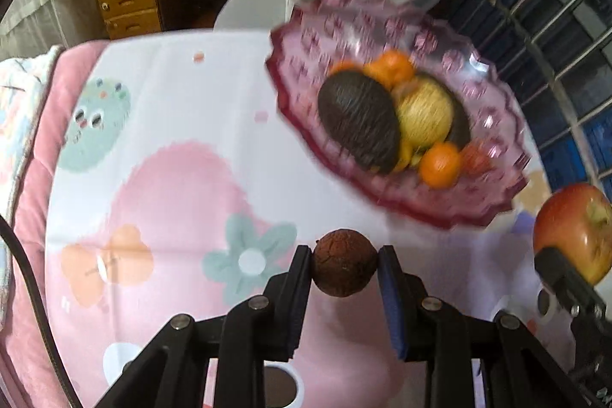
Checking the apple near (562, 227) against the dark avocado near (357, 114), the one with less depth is the apple.
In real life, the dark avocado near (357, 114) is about 6.9 cm long.
